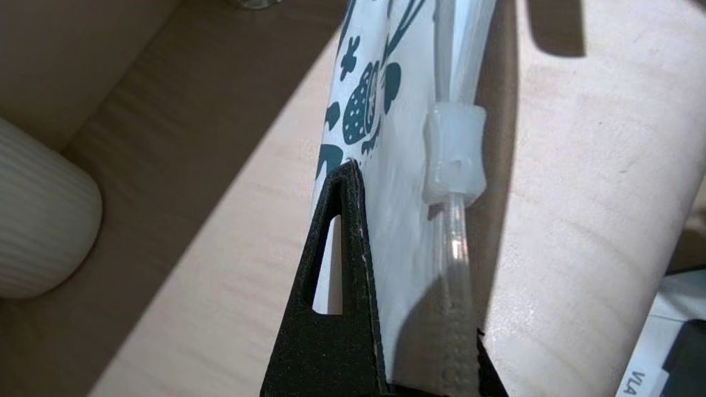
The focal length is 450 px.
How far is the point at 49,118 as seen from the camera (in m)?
0.303

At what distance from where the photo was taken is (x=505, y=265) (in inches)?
8.23

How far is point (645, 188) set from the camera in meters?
0.211

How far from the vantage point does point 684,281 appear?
0.630m

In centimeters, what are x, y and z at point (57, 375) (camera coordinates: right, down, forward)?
(-16.5, 9.9, 24.1)

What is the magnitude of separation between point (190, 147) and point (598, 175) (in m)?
0.231

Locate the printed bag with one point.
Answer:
(403, 111)

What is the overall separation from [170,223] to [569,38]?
248 millimetres

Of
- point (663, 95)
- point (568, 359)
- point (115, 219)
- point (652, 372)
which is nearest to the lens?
point (568, 359)

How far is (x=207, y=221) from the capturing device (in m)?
0.259

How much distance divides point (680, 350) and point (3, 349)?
0.752 metres

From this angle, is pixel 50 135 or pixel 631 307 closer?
pixel 631 307

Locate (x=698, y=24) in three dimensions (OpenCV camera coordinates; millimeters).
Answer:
(173, -88, 236)

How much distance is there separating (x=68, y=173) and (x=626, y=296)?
299 mm

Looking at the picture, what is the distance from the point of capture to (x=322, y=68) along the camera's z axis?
28.5 centimetres

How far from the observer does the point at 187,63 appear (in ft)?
1.057

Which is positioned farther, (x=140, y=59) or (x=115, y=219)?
(x=140, y=59)

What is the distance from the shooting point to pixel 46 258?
9.60 inches
